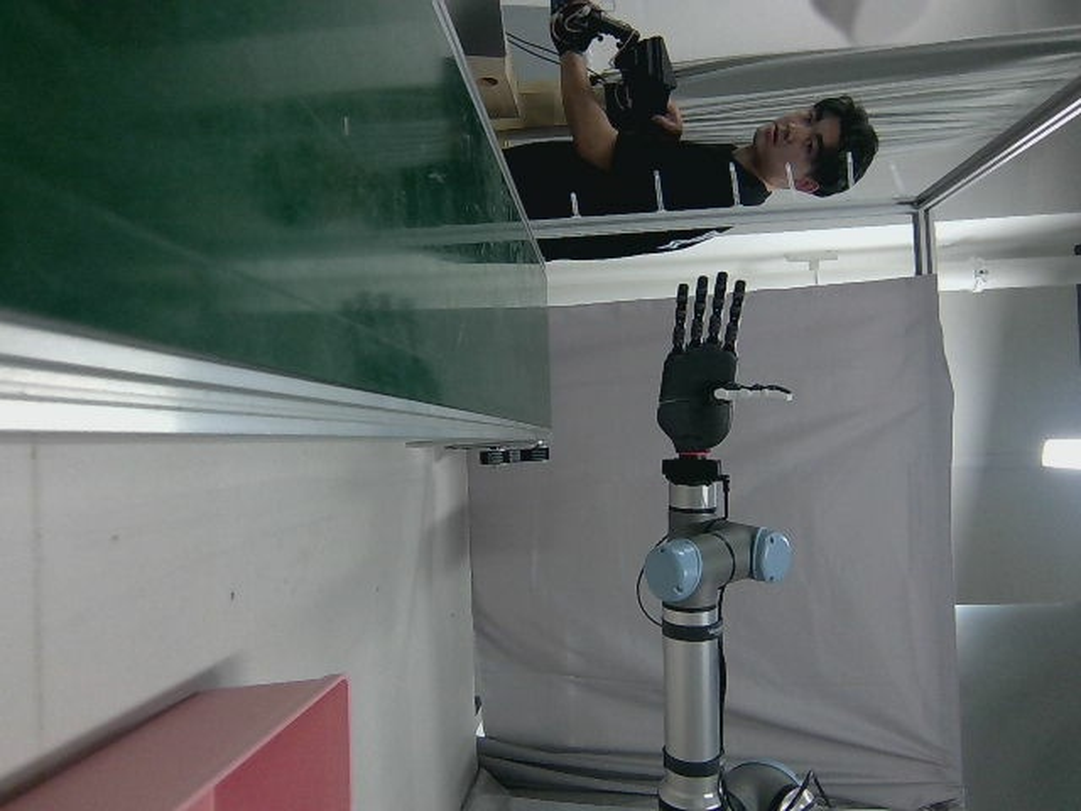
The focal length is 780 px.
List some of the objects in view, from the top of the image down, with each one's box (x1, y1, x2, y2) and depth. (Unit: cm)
green board: [0, 0, 551, 426], 25.6 cm
gray curtain: [470, 277, 963, 809], 148.4 cm
small black part: [480, 448, 510, 466], 123.7 cm
small black part: [662, 456, 723, 487], 115.7 cm
small black part: [662, 620, 723, 644], 103.3 cm
pink box: [2, 676, 351, 811], 55.4 cm
small black part: [664, 748, 721, 777], 104.6 cm

